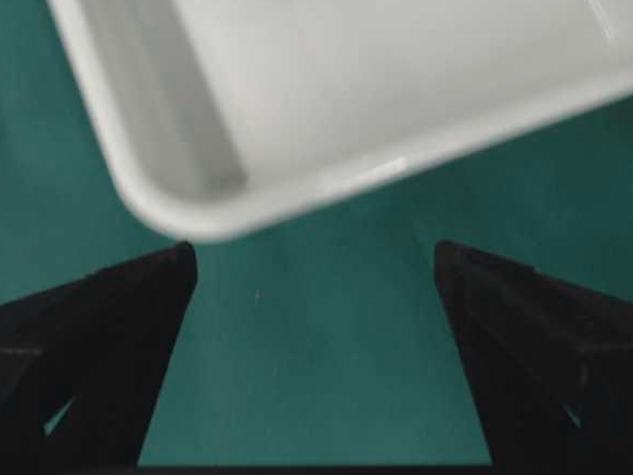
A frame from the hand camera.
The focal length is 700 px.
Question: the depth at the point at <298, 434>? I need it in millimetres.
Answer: Around 252 mm.

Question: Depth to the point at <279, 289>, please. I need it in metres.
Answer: Around 0.262 m.

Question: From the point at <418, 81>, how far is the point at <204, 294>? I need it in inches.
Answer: Around 4.6 in.

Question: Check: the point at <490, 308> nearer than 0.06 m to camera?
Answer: No.

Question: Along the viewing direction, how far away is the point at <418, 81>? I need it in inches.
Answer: Around 11.0 in.

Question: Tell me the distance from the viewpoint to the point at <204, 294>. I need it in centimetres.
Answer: Around 26.1 cm.

